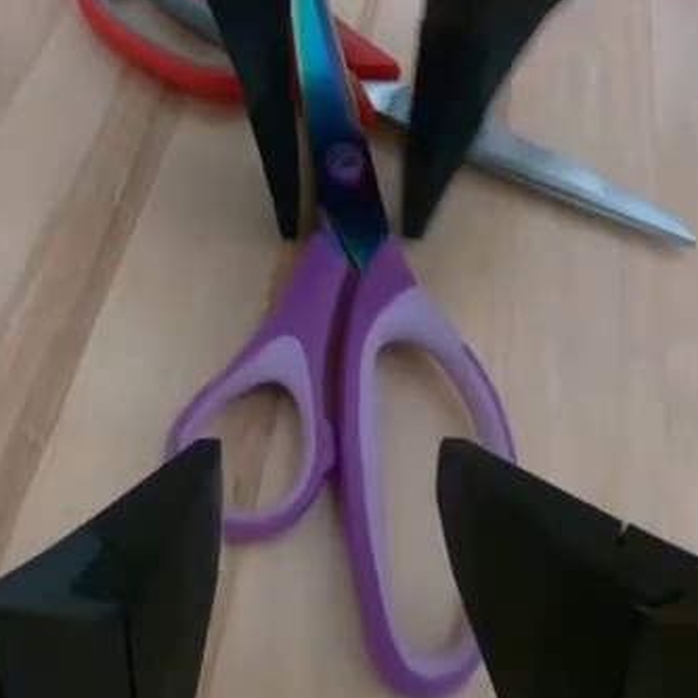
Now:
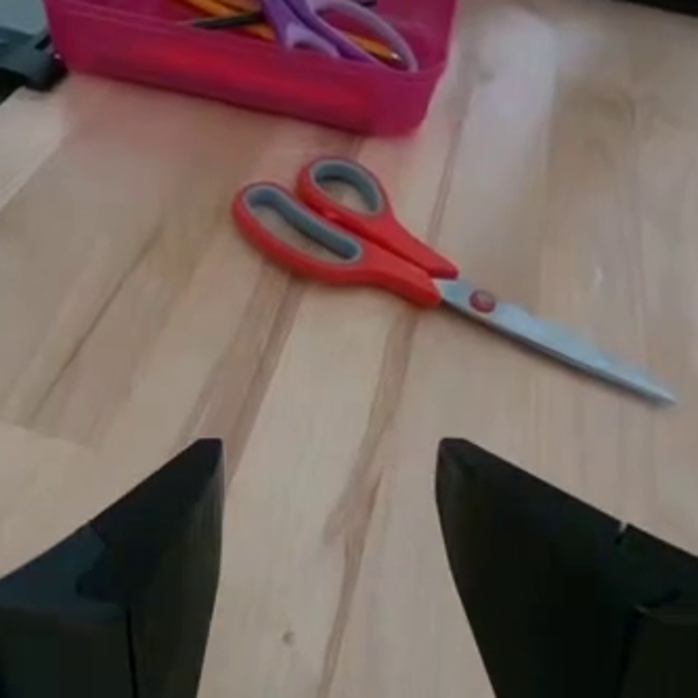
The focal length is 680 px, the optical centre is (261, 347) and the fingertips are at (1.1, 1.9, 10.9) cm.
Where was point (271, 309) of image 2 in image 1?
[132, 137]
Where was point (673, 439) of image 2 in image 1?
[691, 295]
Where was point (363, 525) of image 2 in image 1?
[261, 445]
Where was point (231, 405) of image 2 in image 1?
[70, 280]
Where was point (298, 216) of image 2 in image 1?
[176, 1]
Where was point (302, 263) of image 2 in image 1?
[180, 69]
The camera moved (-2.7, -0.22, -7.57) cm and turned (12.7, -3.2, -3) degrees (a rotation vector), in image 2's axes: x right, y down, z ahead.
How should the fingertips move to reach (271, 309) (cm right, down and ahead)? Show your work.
In image 1: (132, 137)
Lens distortion: small
With the camera's turn undone = (132, 137) rotated by (-12.7, 3.2, 3) degrees = (182, 290)
Disparity in x = 182 - 271 = -89 px
Pixels from centre = 182 - 261 = -79 px
Depth = (focal length * move right - pixels from centre * move ahead) / disparity = (680 * (-2.7) - (-79) * (-7.57)) / (-89) = (-1836 - 598.03) / (-89) = -2434.03 / (-89) = 27.3 cm
Right of the camera = (x - centre x) * depth / focal length = (271 - 261) * 27.3 / 680 = 0.4 cm
Down from the camera = (y - centre y) * depth / focal length = (309 - 347) * 27.3 / 680 = -1.5 cm
Offset = (right, down, depth) - fingertips = (0.4, -1.5, 27.3) - (1.1, 1.9, 10.9) = (-0.7, -3.4, 16.4) cm
Is that point where the fingertips would close? no
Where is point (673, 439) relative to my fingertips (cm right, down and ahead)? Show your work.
In image 1: (691, 295)
Lens distortion: small
With the camera's turn undone = (691, 295) rotated by (-12.7, 3.2, 3) degrees = (750, 472)
Disparity in x = 750 - 673 = 77 px
Pixels from centre = 750 - 261 = 489 px
Depth = (focal length * move right - pixels from centre * move ahead) / disparity = (680 * (-2.7) - 489 * (-7.57)) / 77 = (-1836 - (-3701.73)) / 77 = 1865.73 / 77 = 24.2 cm
Right of the camera = (x - centre x) * depth / focal length = (673 - 261) * 24.2 / 680 = 14.7 cm
Down from the camera = (y - centre y) * depth / focal length = (439 - 347) * 24.2 / 680 = 3.3 cm
Offset = (right, down, depth) - fingertips = (14.7, 3.3, 24.2) - (1.1, 1.9, 10.9) = (13.6, 1.4, 13.3) cm
Is that point where the fingertips would close? no
